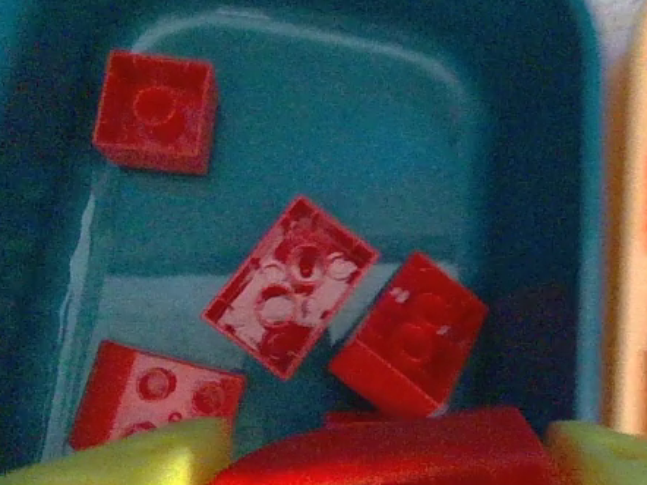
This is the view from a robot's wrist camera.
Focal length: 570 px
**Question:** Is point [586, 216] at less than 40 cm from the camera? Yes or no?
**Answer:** Yes

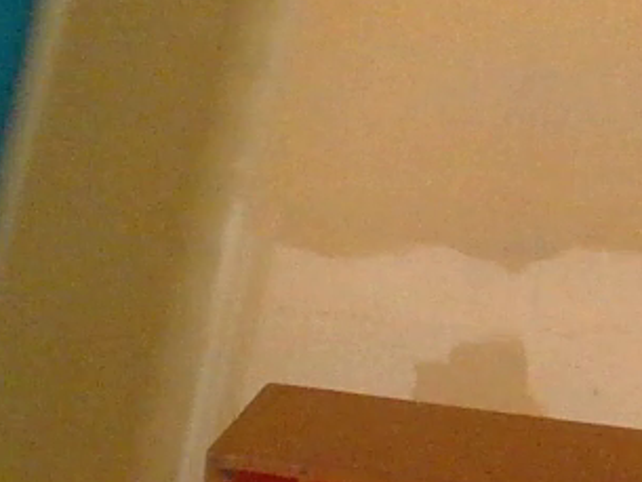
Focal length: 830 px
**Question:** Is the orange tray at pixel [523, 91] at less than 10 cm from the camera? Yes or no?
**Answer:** No

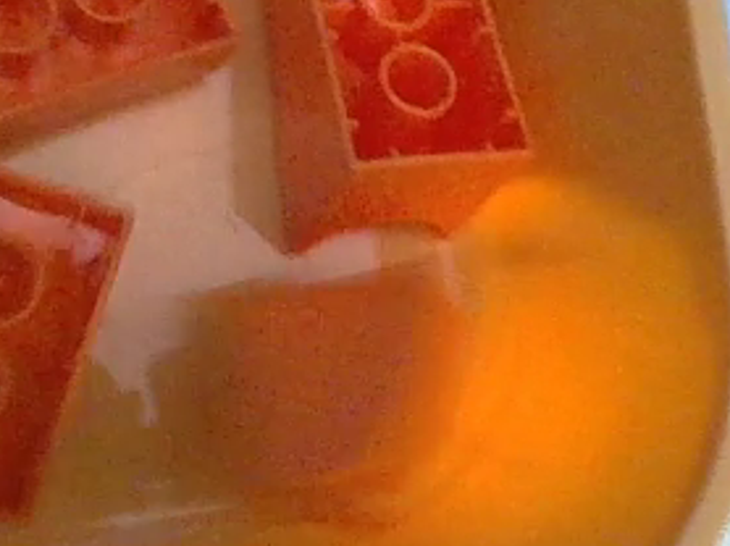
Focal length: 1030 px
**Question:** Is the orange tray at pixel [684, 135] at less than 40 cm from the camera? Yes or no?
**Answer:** Yes

